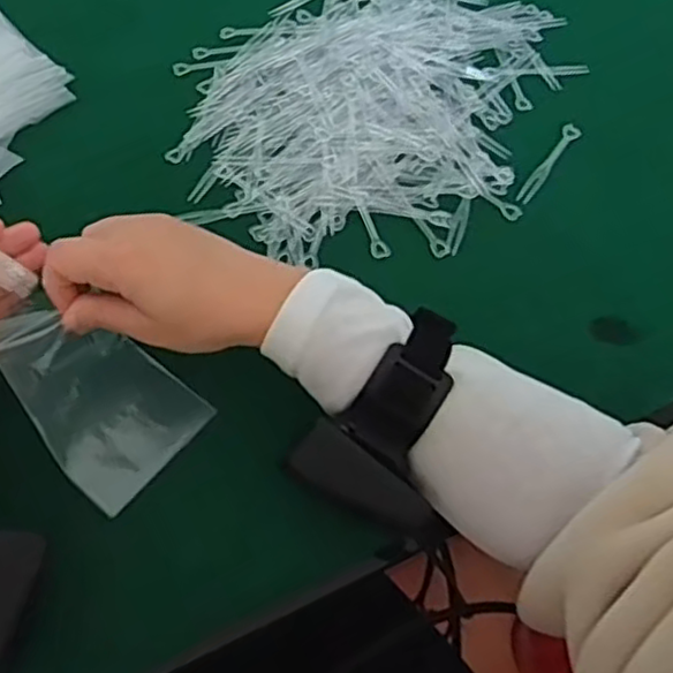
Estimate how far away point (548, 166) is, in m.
0.538
